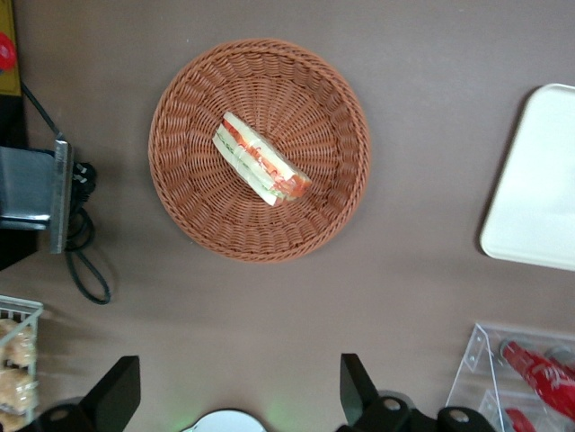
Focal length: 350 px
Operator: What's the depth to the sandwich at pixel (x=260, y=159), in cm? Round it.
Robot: Roughly 41 centimetres from the viewpoint.
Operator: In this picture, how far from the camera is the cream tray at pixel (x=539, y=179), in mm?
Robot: It's about 528 millimetres away.
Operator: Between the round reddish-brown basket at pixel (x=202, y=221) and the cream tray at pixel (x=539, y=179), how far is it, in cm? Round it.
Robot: Around 51 centimetres.
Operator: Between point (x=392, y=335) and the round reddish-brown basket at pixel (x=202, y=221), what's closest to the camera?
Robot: The round reddish-brown basket at pixel (x=202, y=221).
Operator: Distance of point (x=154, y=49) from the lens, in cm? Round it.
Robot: That's 47 centimetres.
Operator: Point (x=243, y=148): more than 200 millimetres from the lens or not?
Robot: yes
